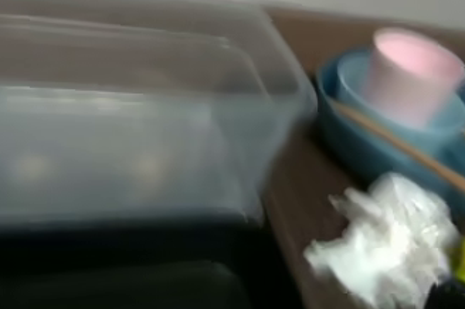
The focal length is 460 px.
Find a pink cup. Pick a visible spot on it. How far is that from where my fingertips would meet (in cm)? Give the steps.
Where the fingertips would meet: pixel (210, 304), depth ≈ 9.5 cm
Pink cup: pixel (411, 91), depth ≈ 35.3 cm
Ahead = object depth - fingertip depth = 35.3 - 9.5 = 25.8 cm
Right of the fingertips ≈ 15.2 cm
Down from the fingertips ≈ -7.2 cm
Total distance = √(ahead² + right² + down²) = √(25.8² + 15.2² + (-7.2)²) = 30.8 cm
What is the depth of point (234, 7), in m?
0.34
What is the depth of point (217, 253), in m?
0.28
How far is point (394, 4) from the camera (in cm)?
68.1
